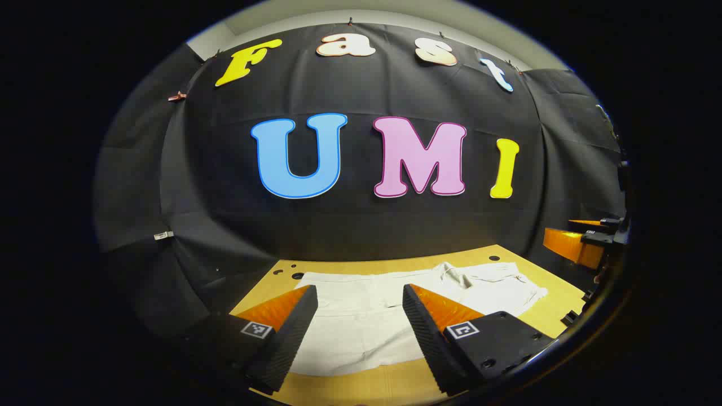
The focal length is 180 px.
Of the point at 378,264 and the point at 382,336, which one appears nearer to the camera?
the point at 382,336

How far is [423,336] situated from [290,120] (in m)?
0.638

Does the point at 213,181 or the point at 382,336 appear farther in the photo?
the point at 213,181

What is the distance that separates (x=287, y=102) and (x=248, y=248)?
2.243 ft

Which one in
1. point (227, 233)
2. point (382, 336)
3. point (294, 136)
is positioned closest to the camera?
point (382, 336)

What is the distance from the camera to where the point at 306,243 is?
65.9 cm

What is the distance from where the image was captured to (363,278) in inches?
23.00

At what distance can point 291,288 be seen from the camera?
1.656 ft

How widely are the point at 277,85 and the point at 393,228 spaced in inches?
28.67

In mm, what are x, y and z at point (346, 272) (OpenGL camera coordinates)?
(-58, -271, -631)

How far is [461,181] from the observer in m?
0.573

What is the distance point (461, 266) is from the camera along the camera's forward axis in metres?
0.593

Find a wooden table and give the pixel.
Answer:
(406,384)

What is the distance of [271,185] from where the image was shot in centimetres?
55.5

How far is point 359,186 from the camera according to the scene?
1.893 feet

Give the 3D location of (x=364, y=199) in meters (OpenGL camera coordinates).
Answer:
(0.008, 0.030, -0.596)

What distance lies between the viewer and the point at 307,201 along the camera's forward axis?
59.1cm

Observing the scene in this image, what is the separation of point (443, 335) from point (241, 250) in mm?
829
